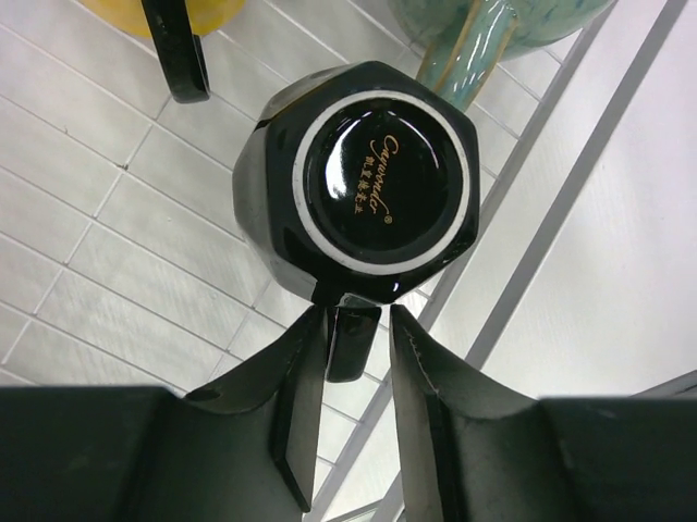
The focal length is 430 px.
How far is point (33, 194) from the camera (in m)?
0.225
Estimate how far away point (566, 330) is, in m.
0.311
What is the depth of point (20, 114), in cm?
22.1
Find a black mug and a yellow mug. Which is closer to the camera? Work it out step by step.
Black mug: at (356, 171), depth ~ 10.6 cm
Yellow mug: at (175, 24), depth ~ 14.0 cm
Comparison: 10.6 < 14.0
Closer to the camera: black mug
